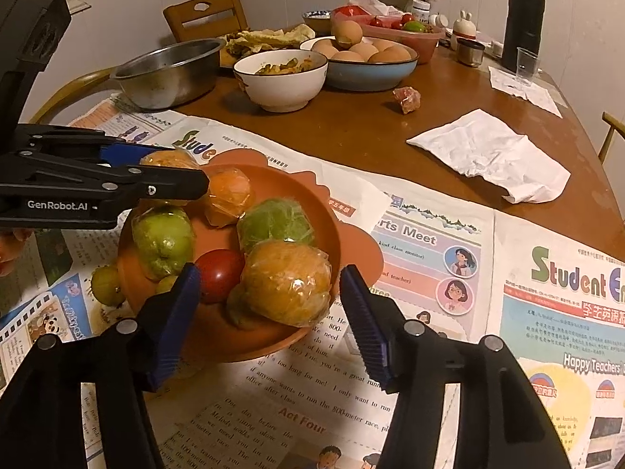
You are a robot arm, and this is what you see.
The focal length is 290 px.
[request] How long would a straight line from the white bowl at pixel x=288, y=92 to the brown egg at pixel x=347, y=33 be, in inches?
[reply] 7 in
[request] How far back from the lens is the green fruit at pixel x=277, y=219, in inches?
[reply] 6 in
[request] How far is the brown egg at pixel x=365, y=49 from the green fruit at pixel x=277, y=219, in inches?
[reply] 14 in
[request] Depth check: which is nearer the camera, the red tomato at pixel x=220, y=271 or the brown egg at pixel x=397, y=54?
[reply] The red tomato
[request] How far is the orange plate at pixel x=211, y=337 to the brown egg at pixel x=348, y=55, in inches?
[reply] 15 in
